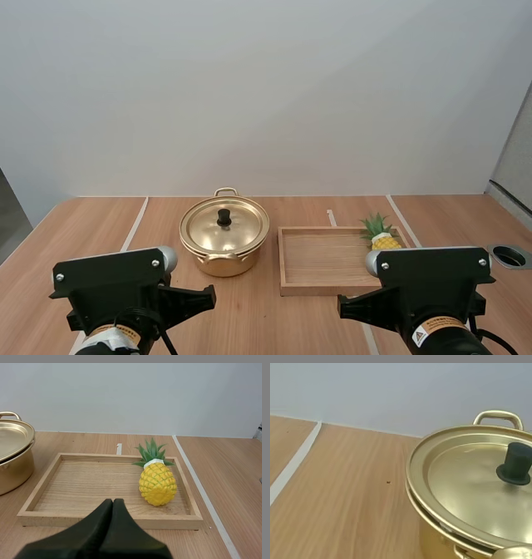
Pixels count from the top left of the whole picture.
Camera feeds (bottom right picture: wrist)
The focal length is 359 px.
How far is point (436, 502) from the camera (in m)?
0.251
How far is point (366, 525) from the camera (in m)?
0.333
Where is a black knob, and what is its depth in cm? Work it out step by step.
Pixel: (518, 462)
Endpoints: (510, 482), (523, 443)
Size in the image = sqrt((523 - 510)**2 + (482 - 443)**2) = 41 px
Physical size ~ 3.2 cm
Distance = focal length * physical size / size in the image = 359 * 3.2 / 41 = 28.0 cm
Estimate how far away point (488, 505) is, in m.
0.256
